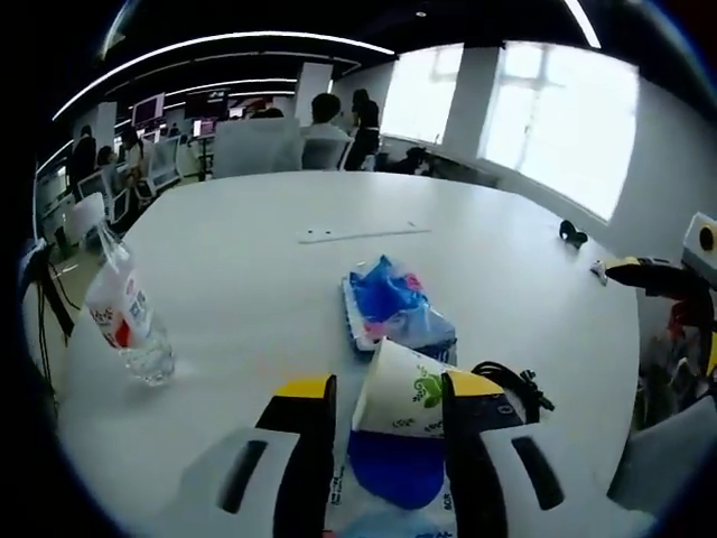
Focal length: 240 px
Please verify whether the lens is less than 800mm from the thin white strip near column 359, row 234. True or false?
True
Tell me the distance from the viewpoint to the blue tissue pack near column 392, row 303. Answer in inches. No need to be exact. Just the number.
9
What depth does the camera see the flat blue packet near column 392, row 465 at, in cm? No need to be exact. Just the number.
13
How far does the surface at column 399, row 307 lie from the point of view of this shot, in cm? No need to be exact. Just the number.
22
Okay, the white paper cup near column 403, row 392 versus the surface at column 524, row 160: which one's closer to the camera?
white paper cup near column 403, row 392
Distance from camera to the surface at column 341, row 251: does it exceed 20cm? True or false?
True
